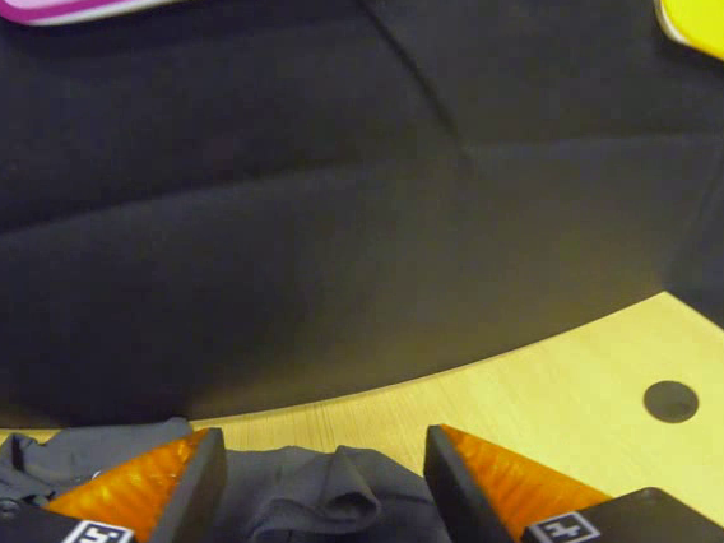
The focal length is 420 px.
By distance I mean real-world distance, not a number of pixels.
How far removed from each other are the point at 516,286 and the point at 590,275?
82 millimetres

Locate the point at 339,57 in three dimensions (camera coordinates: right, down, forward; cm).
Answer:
(-0.6, -9.0, 13.3)

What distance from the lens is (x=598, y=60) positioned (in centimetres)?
15.9

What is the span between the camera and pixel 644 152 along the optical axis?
0.21 meters

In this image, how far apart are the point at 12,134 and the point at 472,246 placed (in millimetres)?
237

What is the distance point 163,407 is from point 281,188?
0.738ft

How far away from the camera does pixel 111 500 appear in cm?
7.4

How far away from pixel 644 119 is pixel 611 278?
16.8 centimetres

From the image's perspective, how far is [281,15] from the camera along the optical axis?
11.5cm

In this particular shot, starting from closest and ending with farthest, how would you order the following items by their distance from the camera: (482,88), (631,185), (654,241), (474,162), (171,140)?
(171,140), (482,88), (474,162), (631,185), (654,241)

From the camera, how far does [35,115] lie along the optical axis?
0.346ft

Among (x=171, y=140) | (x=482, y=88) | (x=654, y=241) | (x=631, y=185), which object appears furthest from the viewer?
(x=654, y=241)

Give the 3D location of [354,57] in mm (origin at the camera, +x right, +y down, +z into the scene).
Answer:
(-1, -91, 135)

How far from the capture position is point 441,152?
177 mm

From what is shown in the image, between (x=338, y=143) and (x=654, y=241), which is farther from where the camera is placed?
(x=654, y=241)

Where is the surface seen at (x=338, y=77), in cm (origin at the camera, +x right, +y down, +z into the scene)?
(-0.7, -8.4, 13.9)

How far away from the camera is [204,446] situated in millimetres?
118

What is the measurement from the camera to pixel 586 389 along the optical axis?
0.968ft

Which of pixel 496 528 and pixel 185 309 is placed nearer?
pixel 496 528

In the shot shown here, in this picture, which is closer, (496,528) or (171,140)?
(496,528)

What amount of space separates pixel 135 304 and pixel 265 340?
8.3 cm

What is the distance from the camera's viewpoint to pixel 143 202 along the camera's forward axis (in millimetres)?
150
